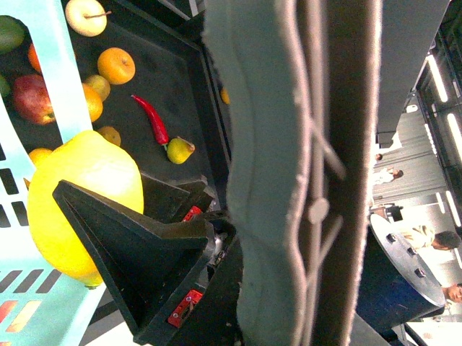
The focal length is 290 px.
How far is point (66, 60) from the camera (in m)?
0.18
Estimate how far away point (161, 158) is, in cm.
77.1
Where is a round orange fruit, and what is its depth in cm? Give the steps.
Pixel: (116, 64)
Opposite edges: (104, 77), (128, 54)
Size in the image = √((128 − 104)² + (77 − 54)²) = 33 px
True size ≈ 7.8 cm
Depth = focal length × true size / size in the image = 290 × 7.8 / 33 = 68.5 cm
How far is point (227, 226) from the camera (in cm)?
14.0
